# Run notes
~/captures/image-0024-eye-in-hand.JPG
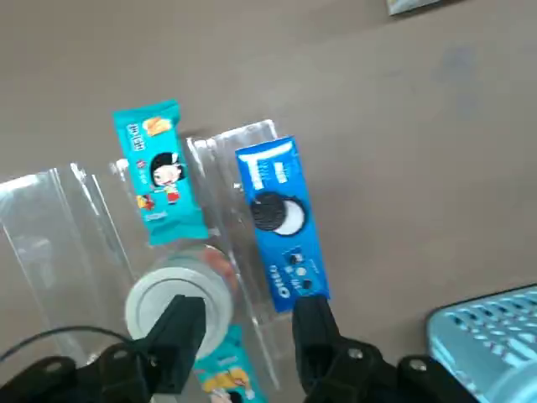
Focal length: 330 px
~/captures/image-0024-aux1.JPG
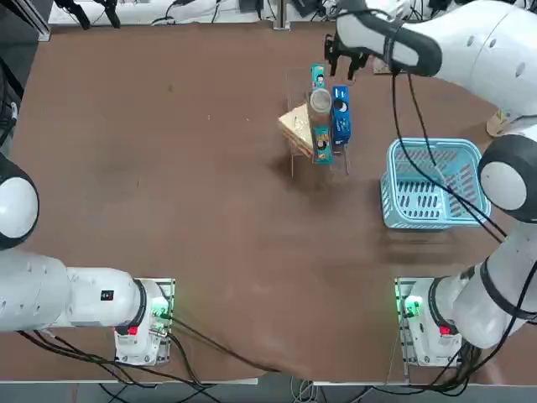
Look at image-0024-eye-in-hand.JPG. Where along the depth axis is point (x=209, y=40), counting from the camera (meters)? 0.379 meters
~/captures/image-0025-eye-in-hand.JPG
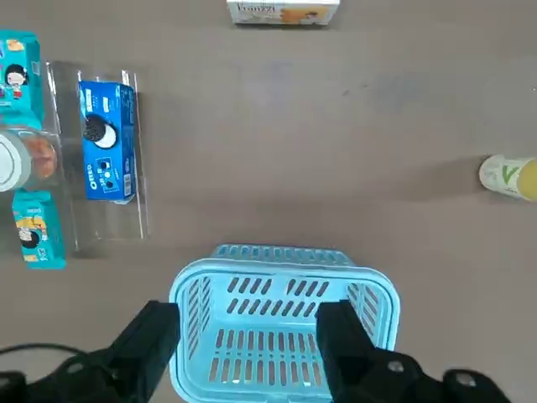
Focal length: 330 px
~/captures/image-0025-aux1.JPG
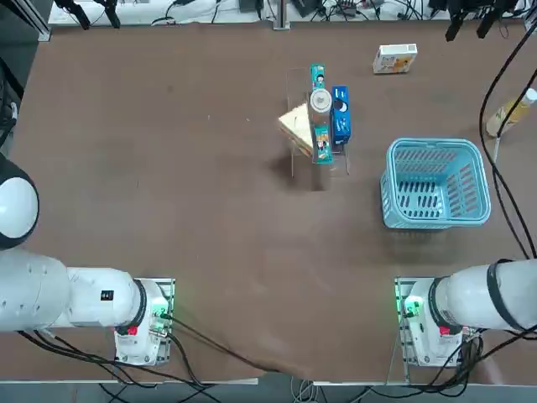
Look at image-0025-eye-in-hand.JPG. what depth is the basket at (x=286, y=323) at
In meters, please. 0.651 meters
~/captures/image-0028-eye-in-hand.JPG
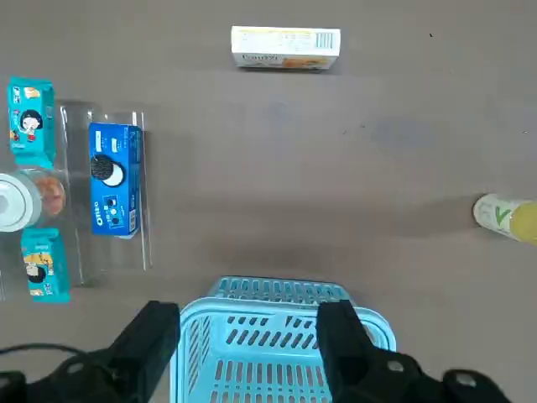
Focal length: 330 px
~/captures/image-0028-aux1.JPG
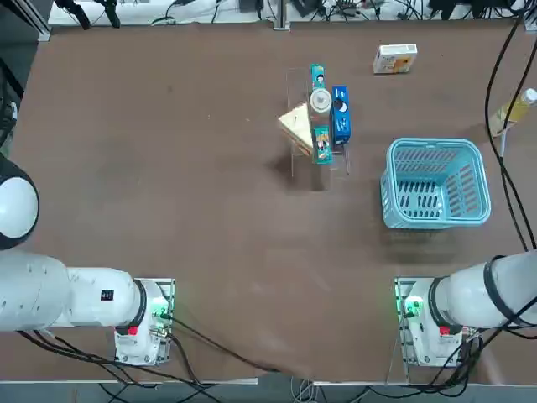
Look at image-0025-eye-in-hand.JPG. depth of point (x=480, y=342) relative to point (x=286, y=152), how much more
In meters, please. 0.091 meters
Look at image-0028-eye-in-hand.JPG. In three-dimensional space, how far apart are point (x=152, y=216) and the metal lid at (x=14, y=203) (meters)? 0.217 meters
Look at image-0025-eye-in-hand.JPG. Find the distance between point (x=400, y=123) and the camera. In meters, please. 0.569 meters
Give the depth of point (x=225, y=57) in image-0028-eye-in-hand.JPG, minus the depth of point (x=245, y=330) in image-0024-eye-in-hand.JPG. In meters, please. 0.124 meters
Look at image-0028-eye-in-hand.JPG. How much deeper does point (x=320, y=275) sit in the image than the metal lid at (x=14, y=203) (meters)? 0.210 meters
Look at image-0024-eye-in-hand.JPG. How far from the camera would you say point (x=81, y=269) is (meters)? 0.409 meters
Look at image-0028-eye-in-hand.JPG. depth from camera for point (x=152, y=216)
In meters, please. 0.601 meters
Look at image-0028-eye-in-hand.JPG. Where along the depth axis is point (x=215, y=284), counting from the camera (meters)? 0.588 meters
